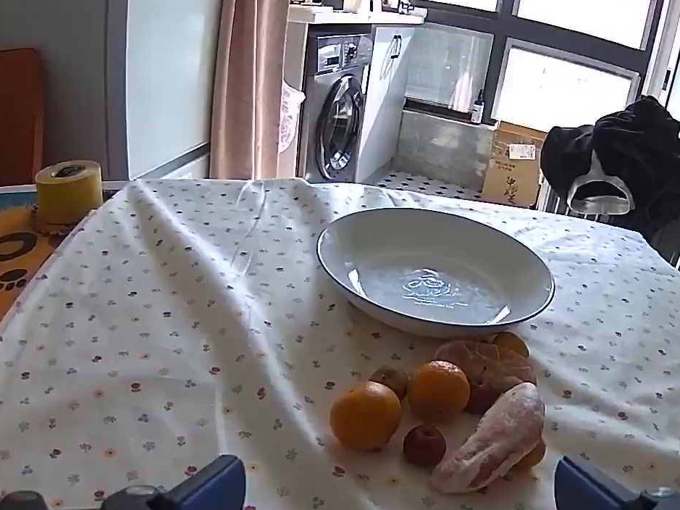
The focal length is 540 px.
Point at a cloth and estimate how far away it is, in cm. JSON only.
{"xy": [177, 314], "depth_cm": 39.7}
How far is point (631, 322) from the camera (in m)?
0.500
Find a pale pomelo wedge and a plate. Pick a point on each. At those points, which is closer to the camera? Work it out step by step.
Pale pomelo wedge: at (492, 438), depth ≈ 29.9 cm
Plate: at (335, 256), depth ≈ 45.9 cm
Depths: 29.9 < 45.9
Closer: pale pomelo wedge
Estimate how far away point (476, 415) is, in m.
0.361
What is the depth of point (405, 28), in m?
2.437
